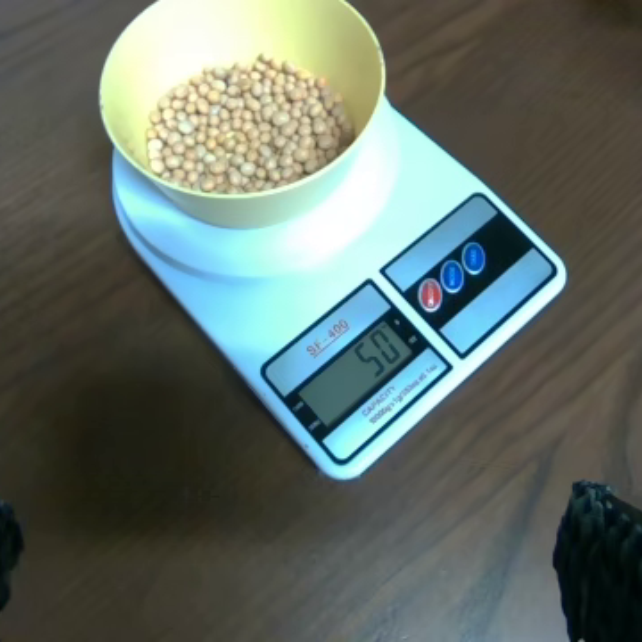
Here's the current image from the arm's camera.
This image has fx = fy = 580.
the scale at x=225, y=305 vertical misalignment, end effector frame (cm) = 3.8 down
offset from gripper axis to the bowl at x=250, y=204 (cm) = 1.6 to the left, then 1.3 up
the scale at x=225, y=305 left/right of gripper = left
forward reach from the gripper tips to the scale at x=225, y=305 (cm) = 17.0
